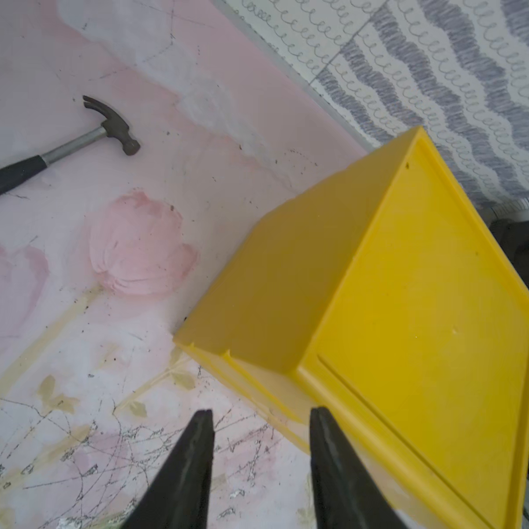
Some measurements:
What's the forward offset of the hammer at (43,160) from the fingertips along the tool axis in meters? 0.233m.
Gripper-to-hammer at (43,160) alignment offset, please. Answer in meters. Left by 0.211m, then up by 0.038m.
